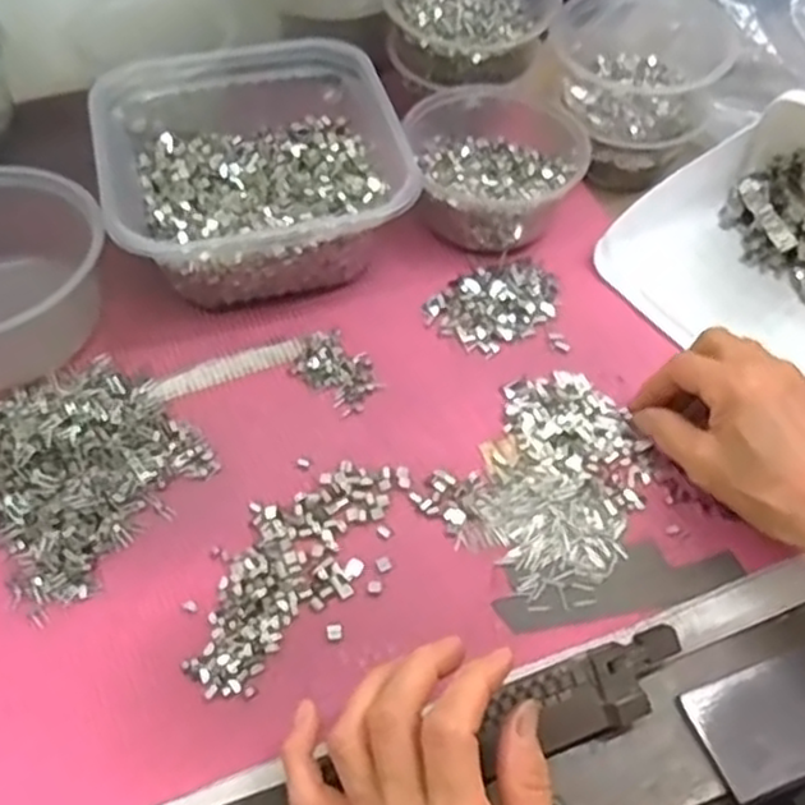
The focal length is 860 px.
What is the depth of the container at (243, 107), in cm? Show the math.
Opposite edges: (96, 171), (421, 171)
Real span ≈ 20.1 cm
Span in the image = 421 − 96 = 325 px
Depth = focal length × real span ÷ span in the image = 860 × 20.1 ÷ 325 = 53.2 cm
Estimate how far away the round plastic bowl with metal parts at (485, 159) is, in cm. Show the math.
Opposite edges: (410, 146), (591, 146)
Real span ≈ 11.8 cm
Span in the image = 591 − 410 = 181 px
Depth = focal length × real span ÷ span in the image = 860 × 11.8 ÷ 181 = 56.1 cm
